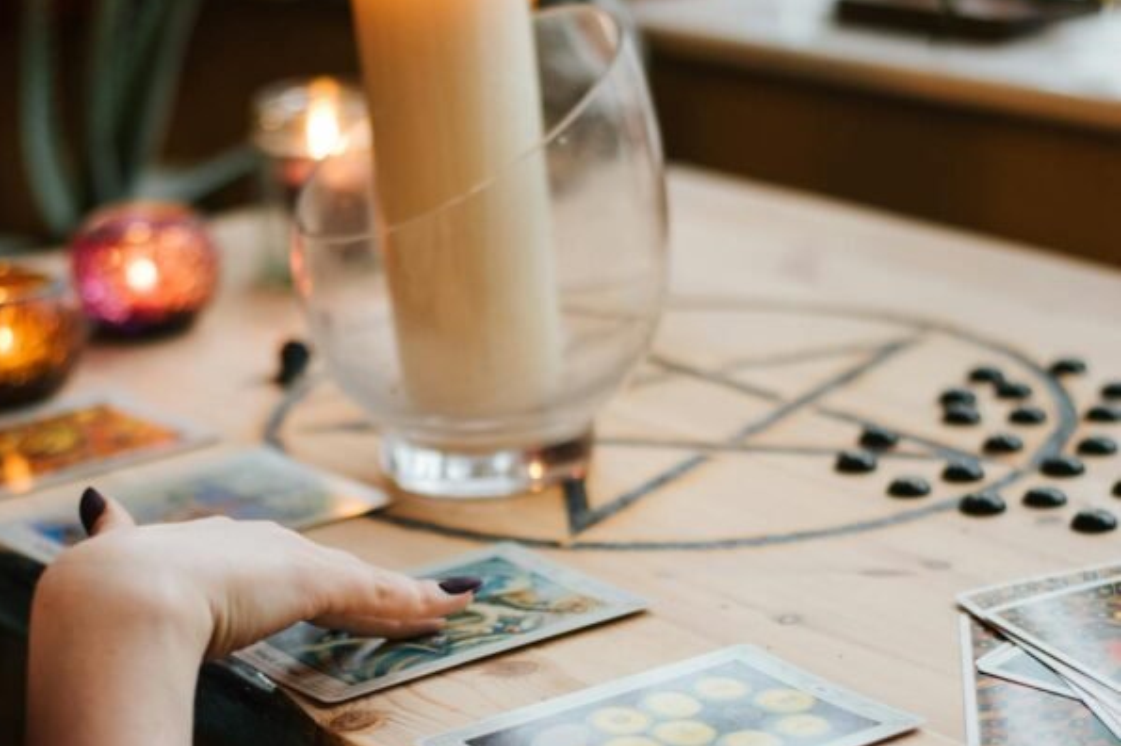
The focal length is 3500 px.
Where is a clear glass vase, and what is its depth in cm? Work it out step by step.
Pixel: (498, 281)
Edge pixels: (387, 470), (633, 49)
Apparent span = √((633 - 387)² + (470 - 49)²) = 488 px
Actual span ≈ 17.8 cm
Depth = focal length × actual span / apparent span = 3500 × 17.8 / 488 = 127.7 cm
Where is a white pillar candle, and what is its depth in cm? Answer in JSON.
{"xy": [460, 145], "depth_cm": 124.1}
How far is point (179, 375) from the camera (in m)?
1.436
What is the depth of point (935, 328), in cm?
144.2
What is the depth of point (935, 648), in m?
1.138
